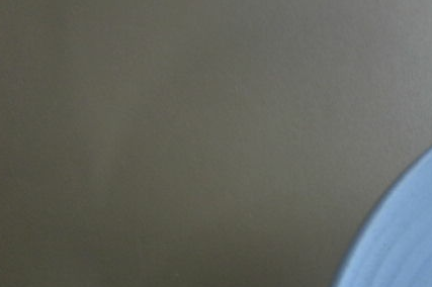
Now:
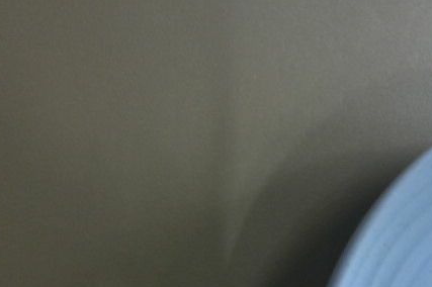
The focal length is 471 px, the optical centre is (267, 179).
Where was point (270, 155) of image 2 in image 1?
hidden
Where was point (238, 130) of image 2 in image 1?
hidden
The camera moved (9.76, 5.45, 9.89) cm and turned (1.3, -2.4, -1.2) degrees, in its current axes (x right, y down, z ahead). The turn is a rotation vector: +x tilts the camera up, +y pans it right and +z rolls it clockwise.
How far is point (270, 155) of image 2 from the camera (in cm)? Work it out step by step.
Same point in image 1: hidden, so can't triangulate
Depth ~ 17.4 cm
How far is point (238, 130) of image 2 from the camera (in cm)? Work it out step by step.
Same point in image 1: hidden, so can't triangulate
Depth ~ 16.9 cm
